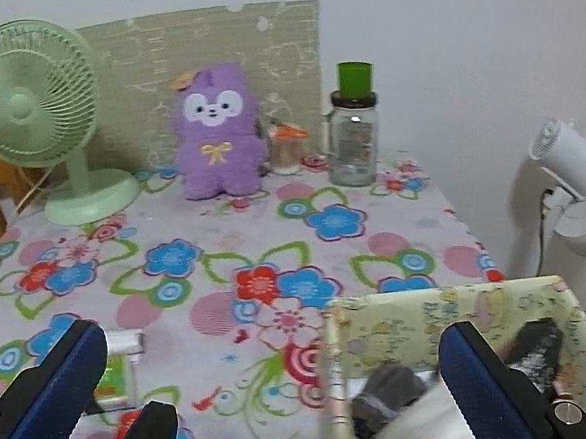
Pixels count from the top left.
<question>Which is nearer in depth, the fabric box at (369, 331) or the green desk fan?</question>
<answer>The fabric box.</answer>
<question>Is the breadth of the purple plush toy smaller than 6 centimetres?</question>
<answer>No.</answer>
